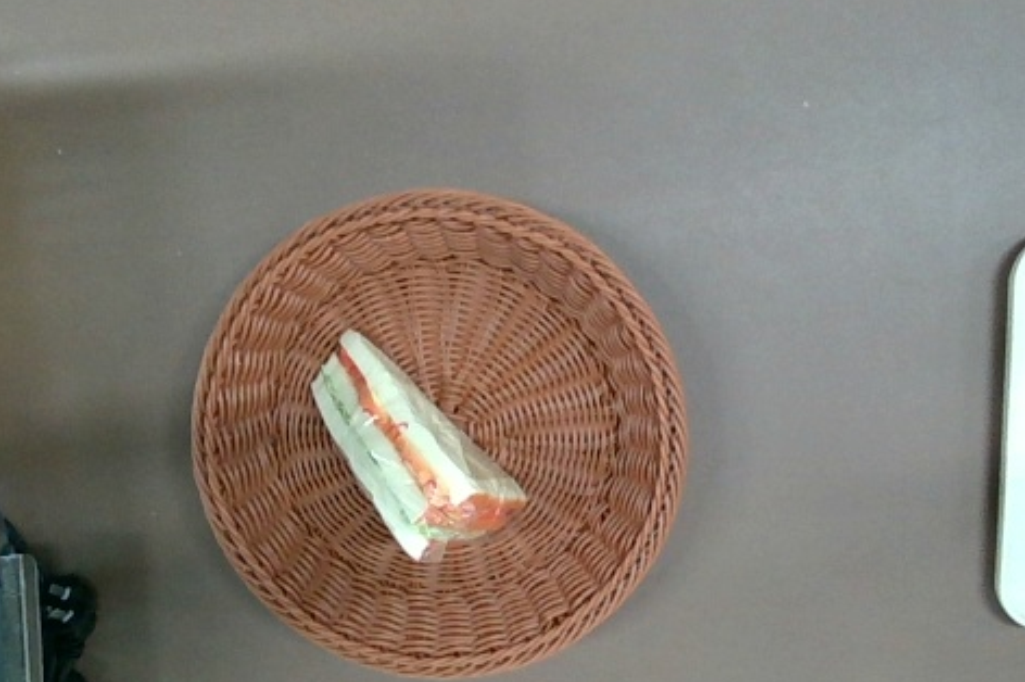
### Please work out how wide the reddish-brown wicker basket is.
~28.9cm

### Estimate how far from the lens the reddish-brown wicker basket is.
~52.4cm

